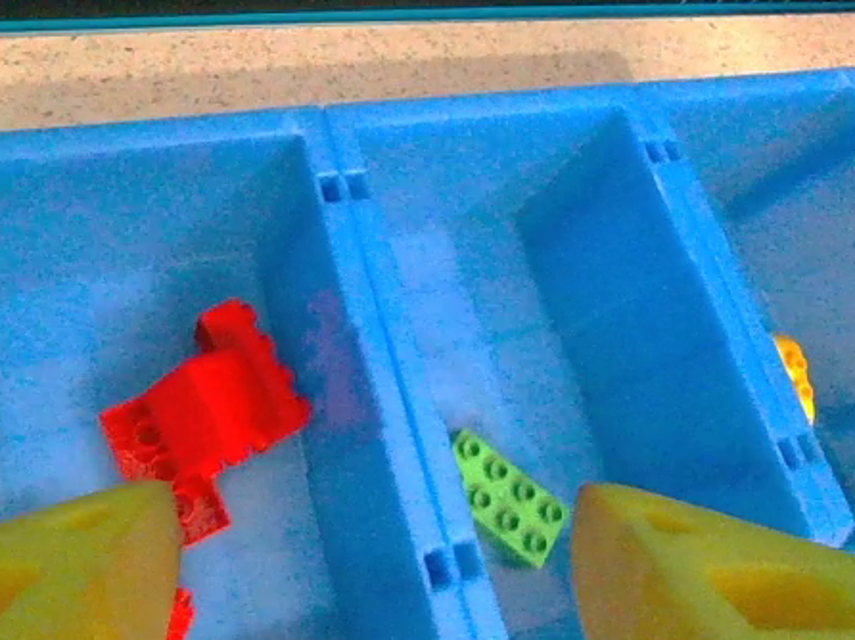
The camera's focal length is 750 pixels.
Along the gripper's pointing direction, how far is the fingertip plane from the red legos at <209, 405>? Estimated 160 millimeters.
Left or right: which way must the jaws travel to line up with the red legos at <209, 405>? Left, judging by the image.
Give the along-axis distance from the fingertip plane to the green lego at <510, 495>. 188 millimeters from the fingertips.
The green lego at <510, 495> is on the left or the right of the end effector? Right, judging by the image.
